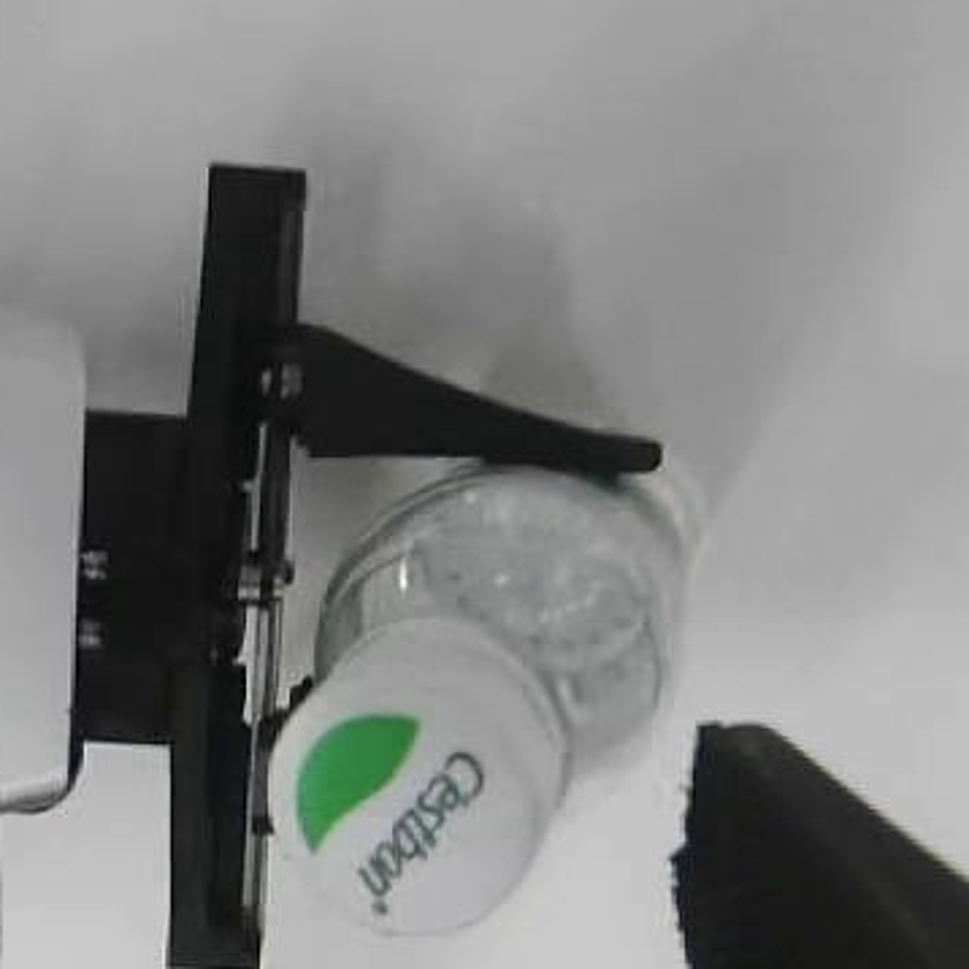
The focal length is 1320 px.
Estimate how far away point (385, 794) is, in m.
0.150
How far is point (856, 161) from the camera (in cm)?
29.7
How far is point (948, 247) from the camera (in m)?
0.296
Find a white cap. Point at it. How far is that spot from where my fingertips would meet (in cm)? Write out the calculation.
Where the fingertips would meet: pixel (343, 830), depth ≈ 12.1 cm
White cap: pixel (418, 770), depth ≈ 14.8 cm
Forward = object depth - fingertip depth = 14.8 - 12.1 = 2.7 cm
Right of the fingertips ≈ 0.8 cm
Down from the fingertips ≈ -0.1 cm
Straight-line distance = √(forward² + right² + down²) = √(2.7² + 0.8² + (-0.1)²) = 2.8 cm
